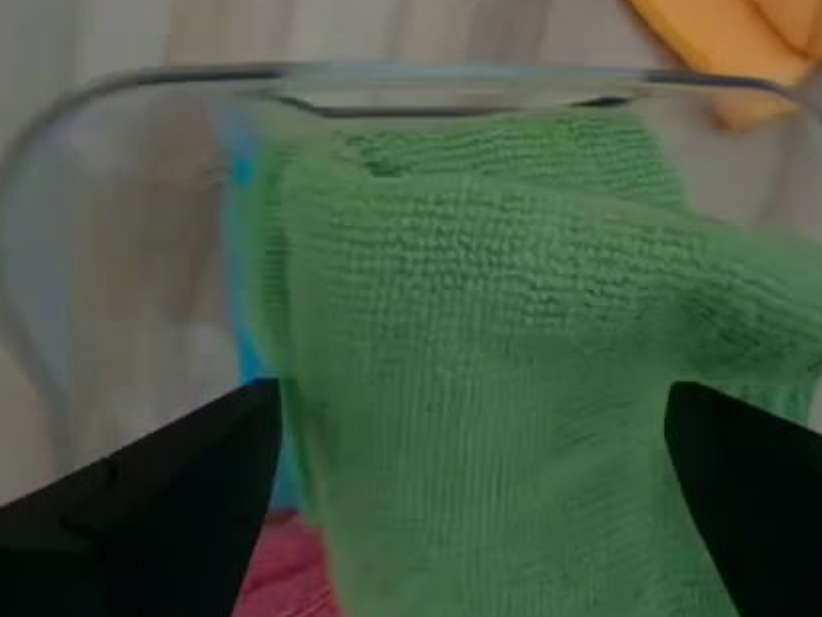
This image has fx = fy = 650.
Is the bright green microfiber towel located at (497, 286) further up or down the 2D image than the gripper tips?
up
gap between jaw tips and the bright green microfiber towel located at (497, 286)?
2.8 cm
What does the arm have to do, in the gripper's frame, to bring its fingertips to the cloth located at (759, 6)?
10.2 cm right, 7.6 cm up and 14.5 cm forward
